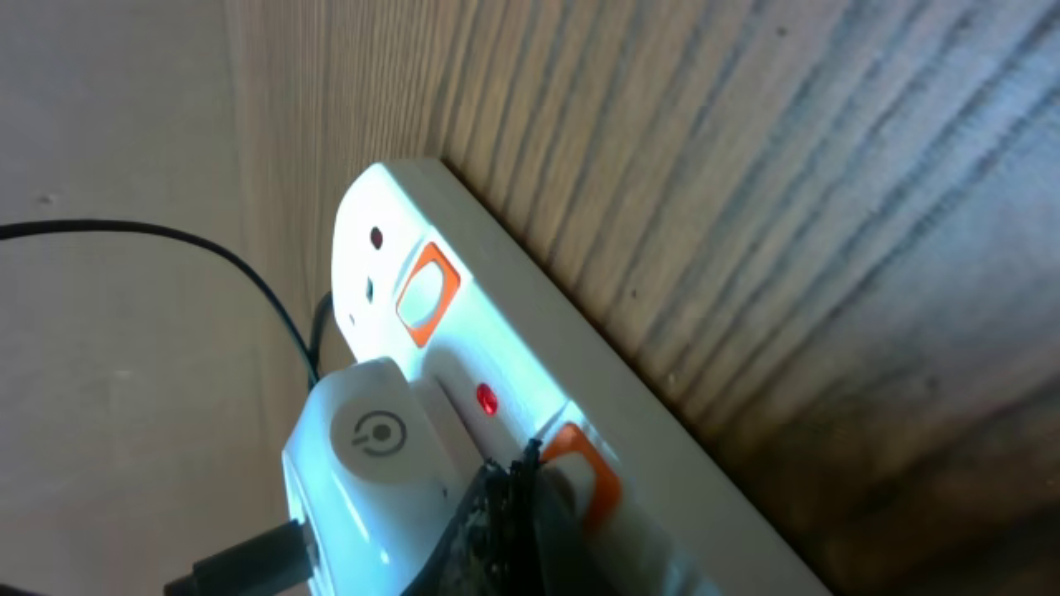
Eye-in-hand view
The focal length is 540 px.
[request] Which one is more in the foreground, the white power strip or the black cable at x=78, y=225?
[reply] white power strip
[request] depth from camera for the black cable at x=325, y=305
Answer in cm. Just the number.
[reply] 28.8
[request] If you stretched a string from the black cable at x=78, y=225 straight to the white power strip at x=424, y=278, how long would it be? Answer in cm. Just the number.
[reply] 37.9
